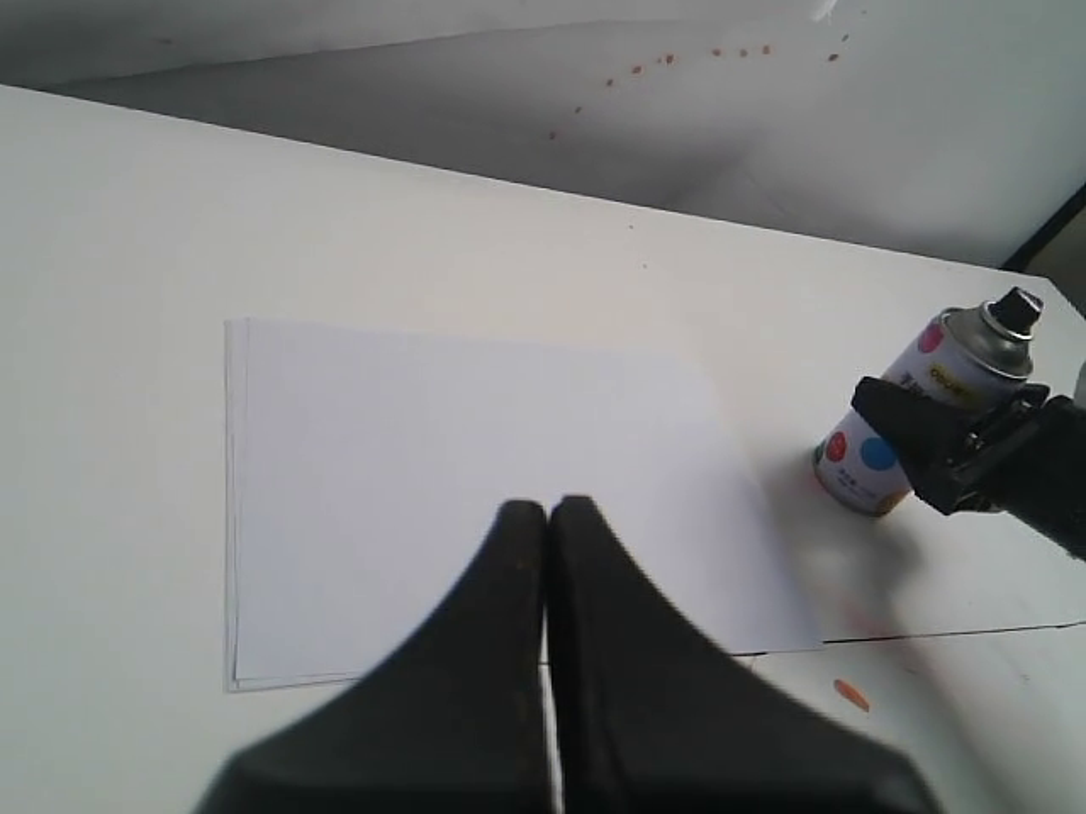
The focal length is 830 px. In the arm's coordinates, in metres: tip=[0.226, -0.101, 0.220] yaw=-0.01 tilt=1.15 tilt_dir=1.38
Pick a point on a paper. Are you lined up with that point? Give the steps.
Paper: at (379, 445)
Where the gripper would land if it went straight down: below the image
Gap right in the image: about 0.010 m
Gap up in the image: about 0.214 m
Image right, in the arm's axes = (cos(yaw), sin(yaw)) = (cos(-0.01), sin(-0.01)) = (1.000, -0.010)
Image up, in the arm's axes = (-sin(yaw), cos(yaw)) = (0.010, 1.000)
Move = gap right * image right + gap up * image up = 0.010 * (1.000, -0.010) + 0.214 * (0.010, 1.000) = (0.012, 0.214) m
New position = tip + move = (0.226, -0.101) + (0.012, 0.214) = (0.238, 0.113) m
Distance to move = sqrt(0.012^2 + 0.214^2) = 0.214 m
Lined up (within 0.02 m)? 0.214 >= 0.02, so no
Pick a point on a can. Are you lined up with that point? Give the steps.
Can: at (968, 360)
Where the gripper would land if it went straight down: below the image
Gap right in the image: about 0.298 m
Gap up in the image: about 0.261 m
Image right, in the arm's axes = (cos(yaw), sin(yaw)) = (cos(-0.01), sin(-0.01)) = (1.000, -0.010)
Image up, in the arm's axes = (-sin(yaw), cos(yaw)) = (0.010, 1.000)
Move = gap right * image right + gap up * image up = 0.298 * (1.000, -0.010) + 0.261 * (0.010, 1.000) = (0.301, 0.258) m
New position = tip + move = (0.226, -0.101) + (0.301, 0.258) = (0.527, 0.157) m
Distance to move = sqrt(0.301^2 + 0.258^2) = 0.396 m
Lined up (within 0.02 m)? 0.396 >= 0.02, so no
